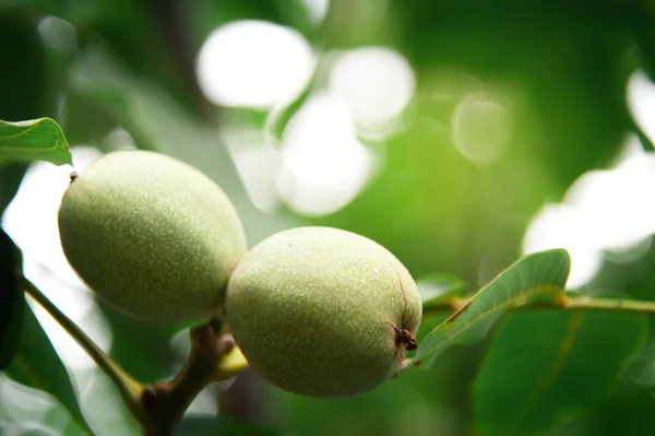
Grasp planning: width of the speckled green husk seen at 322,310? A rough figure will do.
4 cm.

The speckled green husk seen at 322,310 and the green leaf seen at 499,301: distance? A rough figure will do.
5 cm.

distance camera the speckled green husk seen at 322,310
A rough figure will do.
25 cm.

